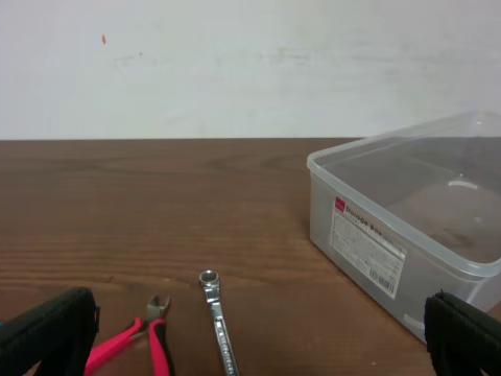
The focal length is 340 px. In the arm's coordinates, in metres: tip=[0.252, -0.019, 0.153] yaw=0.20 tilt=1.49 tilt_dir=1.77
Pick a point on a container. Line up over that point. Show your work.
Container: pixel (453, 203)
Where the gripper would land: below the image
Error right in the image ≈ 0.258 m
Error up in the image ≈ 0.310 m
Image right, in the arm's axes = (cos(yaw), sin(yaw)) = (cos(0.20), sin(0.20)) = (0.980, 0.199)
Image up, in the arm's axes = (-sin(yaw), cos(yaw)) = (-0.199, 0.980)
Move = error right · image right + error up · image up = 0.258 · (0.980, 0.199) + 0.310 · (-0.199, 0.980) = (0.191, 0.355) m
Goal = tip + move = (0.252, -0.019) + (0.191, 0.355) = (0.443, 0.336) m
Distance to move = √(0.191² + 0.355²) = 0.403 m
Lined up before the move (within 0.02 m)? 0.403 ≥ 0.02, so no
